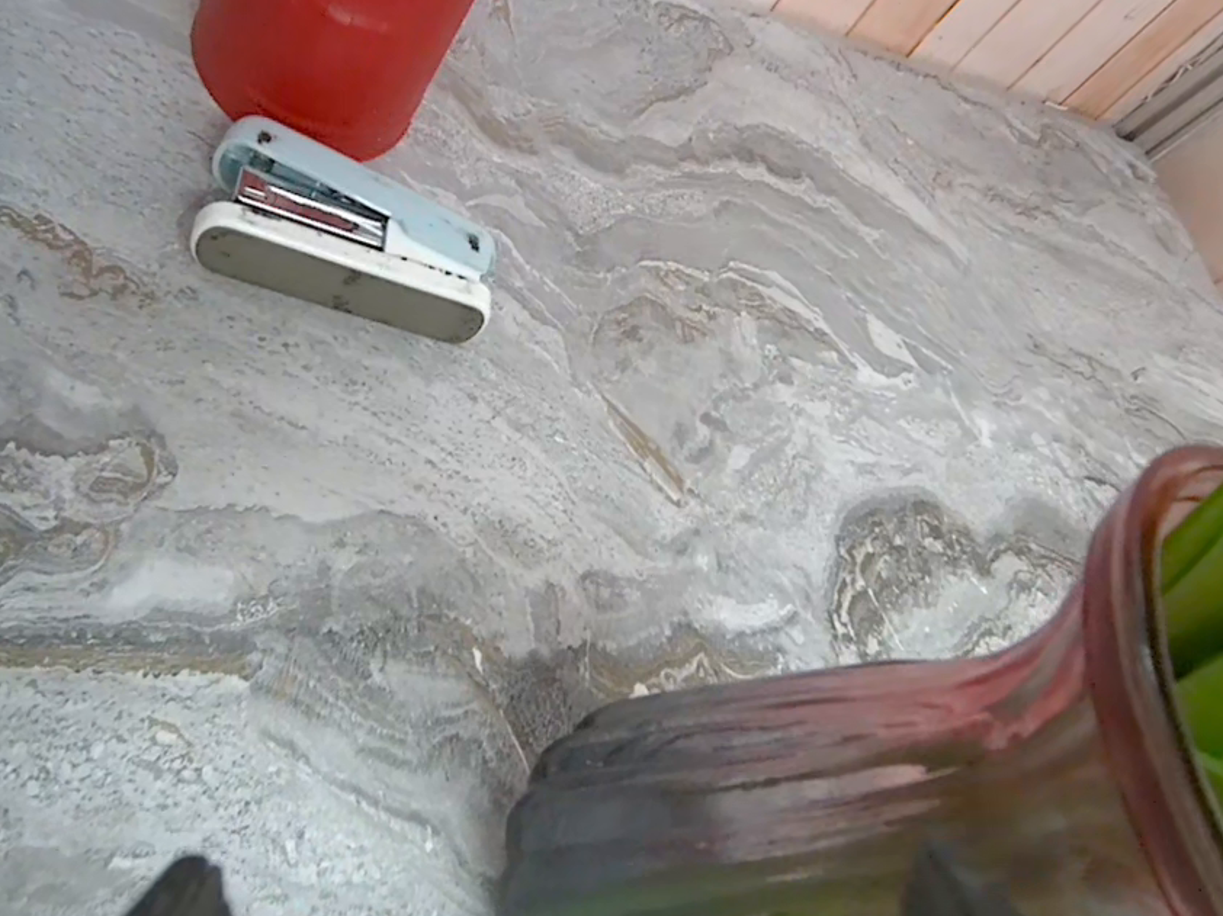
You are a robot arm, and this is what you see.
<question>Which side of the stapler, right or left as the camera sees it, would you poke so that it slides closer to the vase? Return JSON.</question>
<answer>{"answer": "left"}</answer>
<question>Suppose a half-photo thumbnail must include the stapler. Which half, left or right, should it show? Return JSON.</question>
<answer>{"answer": "left"}</answer>
